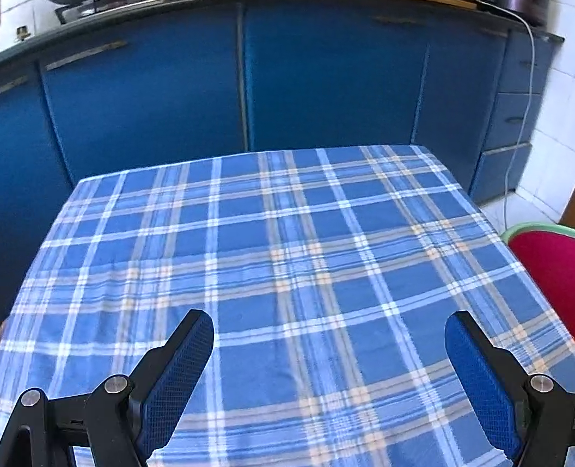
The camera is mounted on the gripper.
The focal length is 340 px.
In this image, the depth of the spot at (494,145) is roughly one hundred seven centimetres.
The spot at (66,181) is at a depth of fifty-six centimetres.
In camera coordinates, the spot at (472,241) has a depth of thirty-three centimetres.
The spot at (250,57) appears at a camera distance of fifty-seven centimetres.
